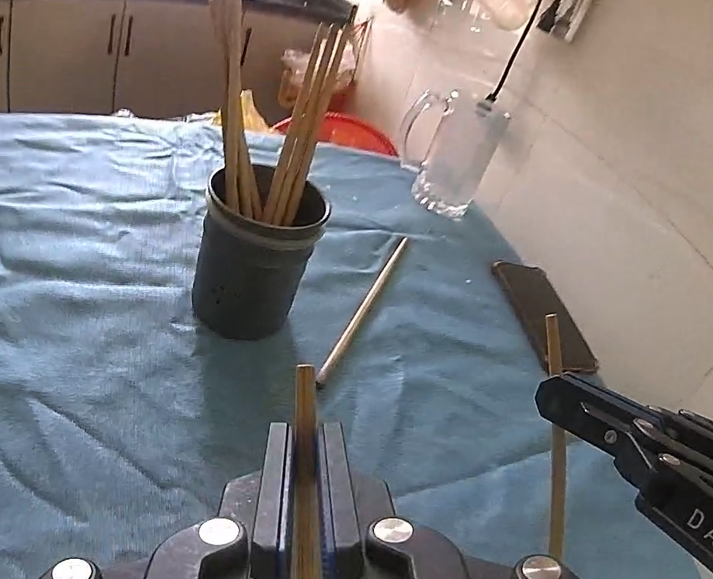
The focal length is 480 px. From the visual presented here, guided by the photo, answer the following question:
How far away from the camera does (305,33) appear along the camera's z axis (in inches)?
53.68

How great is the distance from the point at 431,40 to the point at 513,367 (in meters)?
0.850

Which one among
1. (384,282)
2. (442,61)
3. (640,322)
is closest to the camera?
(384,282)

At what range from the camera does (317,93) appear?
319mm

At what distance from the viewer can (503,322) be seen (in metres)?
0.473

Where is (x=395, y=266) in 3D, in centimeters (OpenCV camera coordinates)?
(3.9, -2.3, 47.8)

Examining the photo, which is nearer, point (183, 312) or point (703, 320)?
point (183, 312)

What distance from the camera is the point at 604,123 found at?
0.590 metres

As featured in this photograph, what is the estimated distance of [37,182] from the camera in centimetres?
38.6

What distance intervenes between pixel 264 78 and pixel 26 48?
78.7 centimetres

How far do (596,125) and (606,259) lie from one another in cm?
19.4

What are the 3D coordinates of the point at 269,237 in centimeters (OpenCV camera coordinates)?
(-5.1, -3.1, 27.9)

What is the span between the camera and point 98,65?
120.9 cm

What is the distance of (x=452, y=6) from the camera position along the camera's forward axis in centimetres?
89.9

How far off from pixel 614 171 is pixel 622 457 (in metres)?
0.553

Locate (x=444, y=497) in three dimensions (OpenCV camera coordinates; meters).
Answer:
(0.061, 0.136, 0.292)

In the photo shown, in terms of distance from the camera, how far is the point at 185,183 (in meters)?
0.464

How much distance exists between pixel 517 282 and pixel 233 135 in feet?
1.202

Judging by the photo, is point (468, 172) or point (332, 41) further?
point (468, 172)

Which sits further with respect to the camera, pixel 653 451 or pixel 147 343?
pixel 147 343

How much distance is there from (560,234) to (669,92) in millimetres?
276

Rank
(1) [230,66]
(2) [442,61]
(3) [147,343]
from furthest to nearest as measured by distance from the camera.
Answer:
(2) [442,61], (3) [147,343], (1) [230,66]

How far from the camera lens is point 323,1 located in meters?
1.525
